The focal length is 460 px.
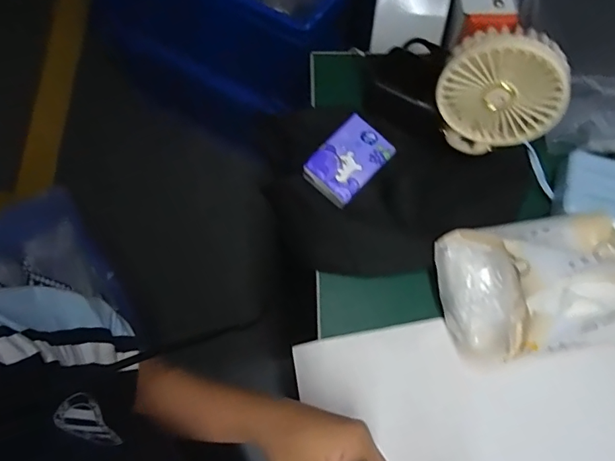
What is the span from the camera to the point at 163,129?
137.6 cm

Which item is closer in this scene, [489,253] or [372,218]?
[489,253]

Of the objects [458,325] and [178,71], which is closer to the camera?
[458,325]

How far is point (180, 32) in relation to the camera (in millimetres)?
1089

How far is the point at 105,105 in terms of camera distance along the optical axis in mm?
1329

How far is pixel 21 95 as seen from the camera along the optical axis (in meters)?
1.208

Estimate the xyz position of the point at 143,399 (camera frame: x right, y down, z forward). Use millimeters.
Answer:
(-132, 136, 370)

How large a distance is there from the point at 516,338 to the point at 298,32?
1.988 ft

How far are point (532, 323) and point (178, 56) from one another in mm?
1065

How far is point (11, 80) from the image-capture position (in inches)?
45.87

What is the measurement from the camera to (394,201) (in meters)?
0.914

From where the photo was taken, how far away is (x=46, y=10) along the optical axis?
1015 mm

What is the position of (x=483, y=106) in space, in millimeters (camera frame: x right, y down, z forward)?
(135, -96, 359)

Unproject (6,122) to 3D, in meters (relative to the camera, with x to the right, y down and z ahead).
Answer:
(-0.827, -0.297, 1.259)

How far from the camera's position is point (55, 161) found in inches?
55.77

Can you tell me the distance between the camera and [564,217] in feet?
1.373

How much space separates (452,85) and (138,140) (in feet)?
4.044

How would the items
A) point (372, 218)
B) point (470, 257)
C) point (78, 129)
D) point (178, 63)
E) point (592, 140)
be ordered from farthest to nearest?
point (78, 129)
point (178, 63)
point (372, 218)
point (592, 140)
point (470, 257)

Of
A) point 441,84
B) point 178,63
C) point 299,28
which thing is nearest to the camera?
point 441,84

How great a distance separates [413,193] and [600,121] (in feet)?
1.521

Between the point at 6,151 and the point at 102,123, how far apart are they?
280mm

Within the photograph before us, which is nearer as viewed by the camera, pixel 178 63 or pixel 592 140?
pixel 592 140

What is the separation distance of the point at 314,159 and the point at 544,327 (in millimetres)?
237
